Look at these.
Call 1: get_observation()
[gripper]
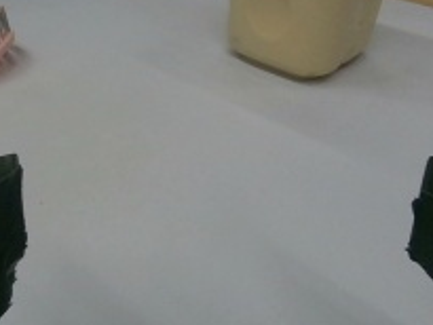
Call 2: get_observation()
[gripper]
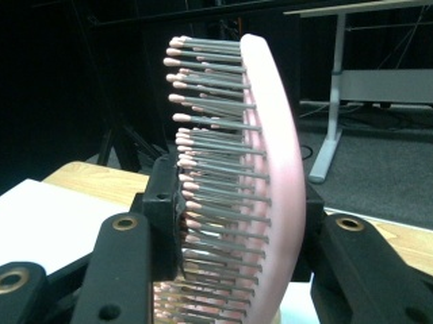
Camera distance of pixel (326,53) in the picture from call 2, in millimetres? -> 1603
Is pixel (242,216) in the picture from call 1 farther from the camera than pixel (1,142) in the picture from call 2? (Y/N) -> N.
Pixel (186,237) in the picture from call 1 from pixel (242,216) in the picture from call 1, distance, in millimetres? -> 28
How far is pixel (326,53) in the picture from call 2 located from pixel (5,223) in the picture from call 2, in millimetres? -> 1634
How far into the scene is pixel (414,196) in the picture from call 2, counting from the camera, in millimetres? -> 1234
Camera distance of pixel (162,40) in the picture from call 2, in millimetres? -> 1215
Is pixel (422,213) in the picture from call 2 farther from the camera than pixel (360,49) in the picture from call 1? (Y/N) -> Y.
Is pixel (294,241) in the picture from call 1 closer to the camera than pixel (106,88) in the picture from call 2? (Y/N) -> Y.
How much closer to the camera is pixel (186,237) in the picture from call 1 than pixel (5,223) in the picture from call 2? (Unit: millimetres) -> 210
